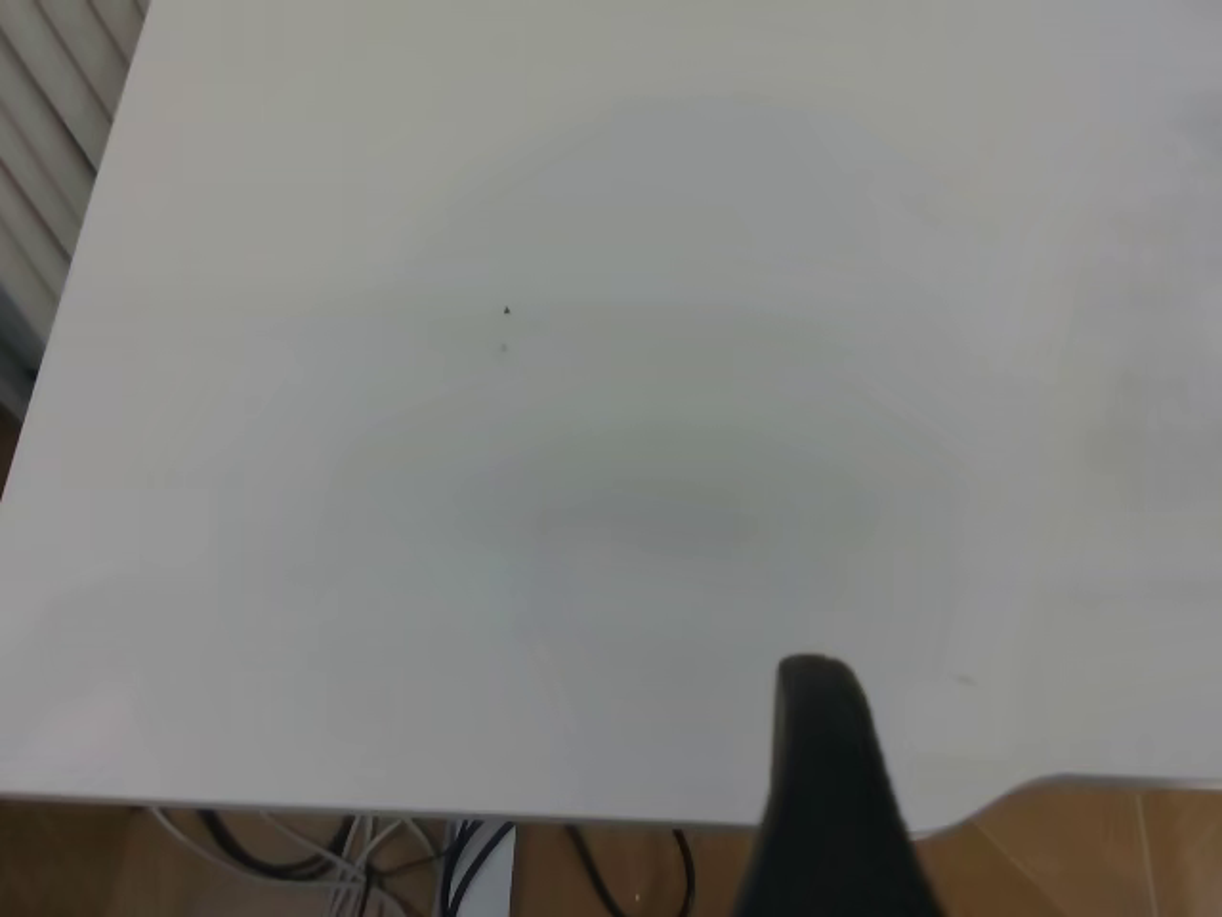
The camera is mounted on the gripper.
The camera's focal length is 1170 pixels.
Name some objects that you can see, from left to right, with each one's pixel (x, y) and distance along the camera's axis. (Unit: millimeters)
- white radiator: [63, 63], 690 mm
- black cable: [316, 866], 1292 mm

